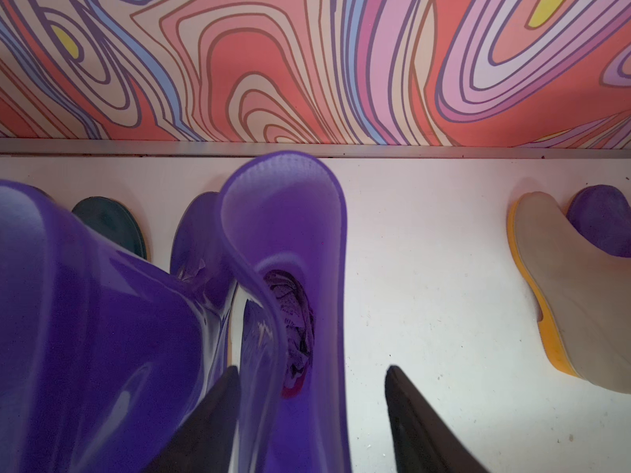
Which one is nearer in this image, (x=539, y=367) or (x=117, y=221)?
(x=117, y=221)

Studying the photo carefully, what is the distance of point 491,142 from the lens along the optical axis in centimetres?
46.6

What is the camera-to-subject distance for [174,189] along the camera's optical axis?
14.32 inches

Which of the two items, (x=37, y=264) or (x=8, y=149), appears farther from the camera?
(x=8, y=149)

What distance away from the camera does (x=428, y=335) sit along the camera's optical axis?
0.361 meters

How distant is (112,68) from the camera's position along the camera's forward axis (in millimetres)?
287

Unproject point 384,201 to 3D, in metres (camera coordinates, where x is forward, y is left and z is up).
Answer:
(0.401, -0.104, 0.050)

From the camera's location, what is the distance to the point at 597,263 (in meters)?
0.318

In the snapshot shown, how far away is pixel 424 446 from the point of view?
66mm

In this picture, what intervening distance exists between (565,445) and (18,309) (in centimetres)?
54.2

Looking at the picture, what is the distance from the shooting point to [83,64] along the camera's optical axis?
280 mm

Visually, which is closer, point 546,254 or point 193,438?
point 193,438

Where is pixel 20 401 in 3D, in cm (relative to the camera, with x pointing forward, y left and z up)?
(6.8, 7.7, -4.0)

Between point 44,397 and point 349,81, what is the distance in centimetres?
36.1

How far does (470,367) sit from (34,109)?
2.108 feet

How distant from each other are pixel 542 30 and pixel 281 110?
1.008ft

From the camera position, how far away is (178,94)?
0.323m

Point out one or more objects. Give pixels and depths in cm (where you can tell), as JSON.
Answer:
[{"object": "purple boot", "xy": [292, 228]}, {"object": "back wall", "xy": [301, 82], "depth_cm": 32.6}]
